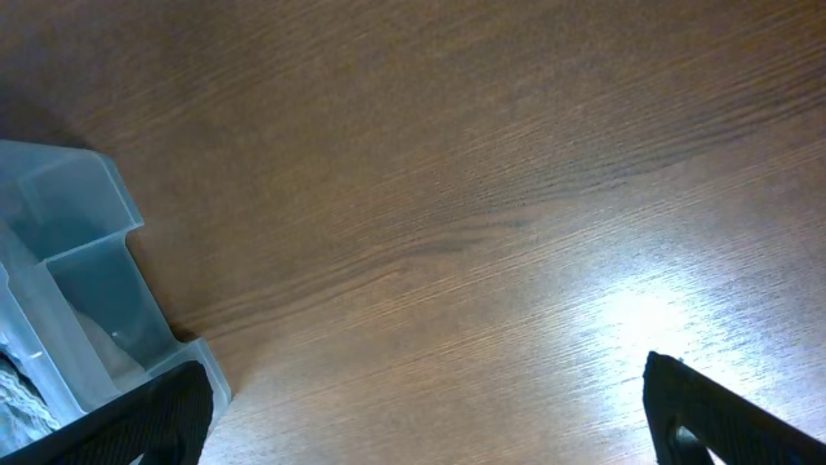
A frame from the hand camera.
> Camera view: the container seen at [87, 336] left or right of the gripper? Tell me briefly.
The answer is left.
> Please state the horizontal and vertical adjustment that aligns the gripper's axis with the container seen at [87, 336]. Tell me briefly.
Move 18.8 cm to the left and 8.5 cm down.
